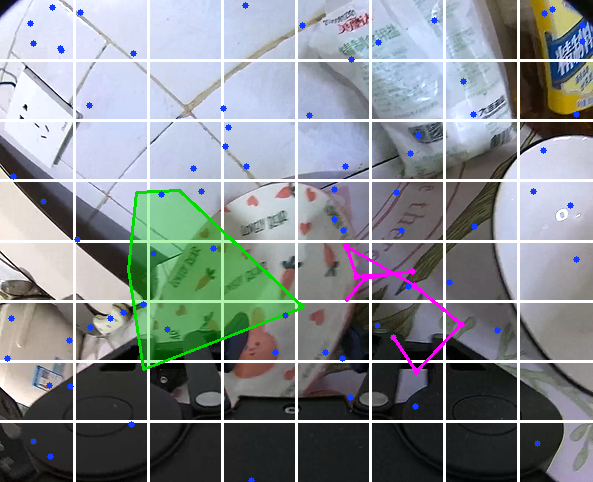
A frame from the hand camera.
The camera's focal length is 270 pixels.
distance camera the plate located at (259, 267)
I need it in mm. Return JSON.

{"answer_mm": 228}

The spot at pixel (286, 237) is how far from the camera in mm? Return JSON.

{"answer_mm": 218}

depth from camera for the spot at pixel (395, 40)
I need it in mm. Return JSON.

{"answer_mm": 114}

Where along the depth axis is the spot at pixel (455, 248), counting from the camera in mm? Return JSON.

{"answer_mm": 147}

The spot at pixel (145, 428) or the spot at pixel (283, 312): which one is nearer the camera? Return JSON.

{"answer": "spot at pixel (145, 428)"}

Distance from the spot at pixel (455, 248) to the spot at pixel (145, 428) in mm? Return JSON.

{"answer_mm": 171}

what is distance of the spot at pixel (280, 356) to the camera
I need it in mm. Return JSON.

{"answer_mm": 171}

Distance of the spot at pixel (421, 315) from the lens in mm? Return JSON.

{"answer_mm": 141}

